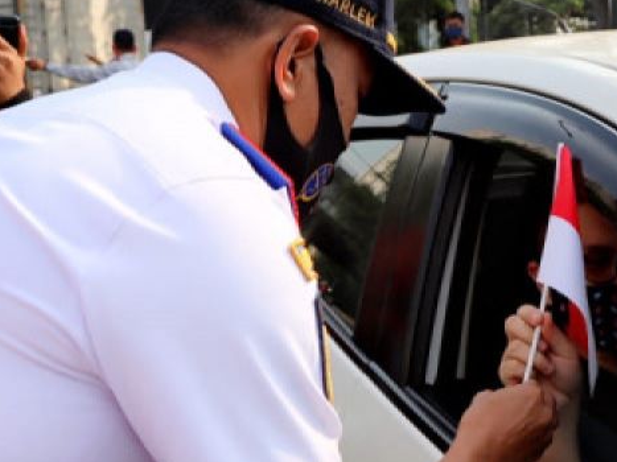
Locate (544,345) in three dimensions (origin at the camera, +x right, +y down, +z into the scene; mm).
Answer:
(338, 164, 1605)

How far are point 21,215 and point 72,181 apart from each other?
0.06 m

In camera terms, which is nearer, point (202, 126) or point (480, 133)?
point (202, 126)

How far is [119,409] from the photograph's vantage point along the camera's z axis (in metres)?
1.18

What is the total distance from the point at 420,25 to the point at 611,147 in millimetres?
18374

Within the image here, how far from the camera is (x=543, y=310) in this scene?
149cm

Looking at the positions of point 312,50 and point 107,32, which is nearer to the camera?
point 312,50

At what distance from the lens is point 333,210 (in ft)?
8.79

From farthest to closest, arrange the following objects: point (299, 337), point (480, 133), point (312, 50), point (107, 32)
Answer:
point (107, 32) → point (480, 133) → point (312, 50) → point (299, 337)

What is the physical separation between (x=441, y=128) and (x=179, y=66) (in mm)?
812

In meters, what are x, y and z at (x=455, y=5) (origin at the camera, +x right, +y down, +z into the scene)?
(2.48, -3.81, 19.07)

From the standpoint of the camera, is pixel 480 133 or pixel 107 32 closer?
pixel 480 133

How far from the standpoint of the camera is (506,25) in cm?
3883

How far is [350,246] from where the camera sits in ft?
8.12

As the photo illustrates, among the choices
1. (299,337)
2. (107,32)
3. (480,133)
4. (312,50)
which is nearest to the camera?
(299,337)

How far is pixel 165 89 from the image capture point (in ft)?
4.34

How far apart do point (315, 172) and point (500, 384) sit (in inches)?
25.0

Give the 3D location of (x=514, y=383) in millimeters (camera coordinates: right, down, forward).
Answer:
(285, 211, 1554)

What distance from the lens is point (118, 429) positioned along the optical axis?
1180mm

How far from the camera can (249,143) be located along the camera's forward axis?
4.40ft

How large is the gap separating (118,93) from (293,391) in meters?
0.41

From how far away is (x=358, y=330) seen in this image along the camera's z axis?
7.25 feet

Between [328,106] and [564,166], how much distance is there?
33cm
